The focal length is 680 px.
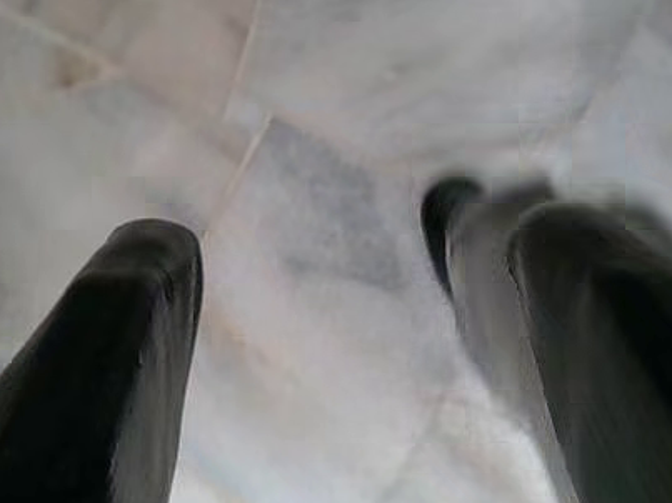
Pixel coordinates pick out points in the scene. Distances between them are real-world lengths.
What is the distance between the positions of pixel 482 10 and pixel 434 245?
21.1 centimetres

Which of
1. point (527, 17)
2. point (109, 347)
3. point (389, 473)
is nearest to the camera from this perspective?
point (109, 347)

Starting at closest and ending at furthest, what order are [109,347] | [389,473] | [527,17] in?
[109,347] < [527,17] < [389,473]

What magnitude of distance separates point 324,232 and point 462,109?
167mm

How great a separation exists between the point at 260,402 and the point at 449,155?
29.5 cm

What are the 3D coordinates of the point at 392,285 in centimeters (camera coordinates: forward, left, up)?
(62.9, -5.2, -3.1)

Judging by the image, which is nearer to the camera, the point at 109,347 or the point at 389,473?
the point at 109,347

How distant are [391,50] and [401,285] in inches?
8.37

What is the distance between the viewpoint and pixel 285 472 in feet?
2.213

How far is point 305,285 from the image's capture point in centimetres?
63.9

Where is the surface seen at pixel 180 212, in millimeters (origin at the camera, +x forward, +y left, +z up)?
(642, 148, 38)

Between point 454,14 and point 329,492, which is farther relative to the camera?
point 329,492

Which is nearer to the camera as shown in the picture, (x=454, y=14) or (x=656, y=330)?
(x=656, y=330)

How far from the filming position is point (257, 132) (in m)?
0.620

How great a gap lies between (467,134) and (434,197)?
63 mm

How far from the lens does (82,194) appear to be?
2.138ft

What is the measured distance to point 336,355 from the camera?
64.8 centimetres

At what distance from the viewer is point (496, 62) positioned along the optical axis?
1.928ft

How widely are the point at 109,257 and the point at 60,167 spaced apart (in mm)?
625

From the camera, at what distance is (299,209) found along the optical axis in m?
0.628

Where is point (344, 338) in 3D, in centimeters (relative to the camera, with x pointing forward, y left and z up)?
(64.3, -0.7, -8.1)

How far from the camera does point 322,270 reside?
63.5cm

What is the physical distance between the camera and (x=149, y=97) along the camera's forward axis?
62.6 cm
